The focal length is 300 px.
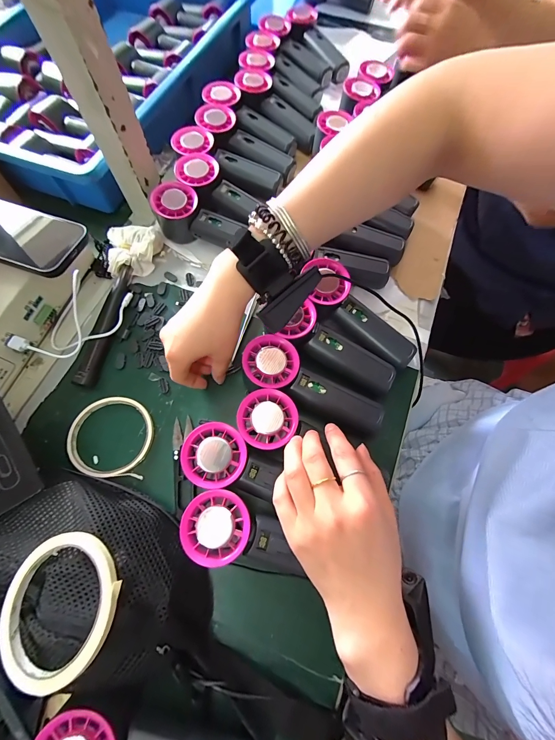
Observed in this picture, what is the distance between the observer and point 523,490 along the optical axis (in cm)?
20.0

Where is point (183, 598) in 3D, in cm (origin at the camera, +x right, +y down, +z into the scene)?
(-7.7, 18.8, 25.1)

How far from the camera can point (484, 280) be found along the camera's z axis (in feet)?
1.80

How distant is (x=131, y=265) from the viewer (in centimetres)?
39.0

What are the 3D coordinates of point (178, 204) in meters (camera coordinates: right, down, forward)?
(-0.124, -0.209, 0.384)

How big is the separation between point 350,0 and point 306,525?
100.1 cm

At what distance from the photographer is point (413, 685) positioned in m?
0.19

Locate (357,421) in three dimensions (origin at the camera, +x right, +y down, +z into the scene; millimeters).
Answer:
(82, 53, 313)

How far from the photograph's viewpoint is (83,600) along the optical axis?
0.747 ft

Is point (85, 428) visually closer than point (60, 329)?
Yes

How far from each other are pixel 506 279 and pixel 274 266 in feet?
1.61

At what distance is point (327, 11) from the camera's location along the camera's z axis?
0.66 metres

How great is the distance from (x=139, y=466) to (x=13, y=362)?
19.1 centimetres

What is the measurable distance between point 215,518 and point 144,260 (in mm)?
325

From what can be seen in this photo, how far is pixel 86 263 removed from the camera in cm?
41.0

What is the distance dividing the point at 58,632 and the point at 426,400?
47.9cm

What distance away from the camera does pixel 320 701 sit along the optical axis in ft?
0.83

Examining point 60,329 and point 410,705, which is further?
point 60,329

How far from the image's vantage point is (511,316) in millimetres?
561

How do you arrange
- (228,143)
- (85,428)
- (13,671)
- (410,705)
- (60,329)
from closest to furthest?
1. (410,705)
2. (13,671)
3. (85,428)
4. (60,329)
5. (228,143)

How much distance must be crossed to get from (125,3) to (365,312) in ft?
3.02

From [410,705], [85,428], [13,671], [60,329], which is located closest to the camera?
[410,705]
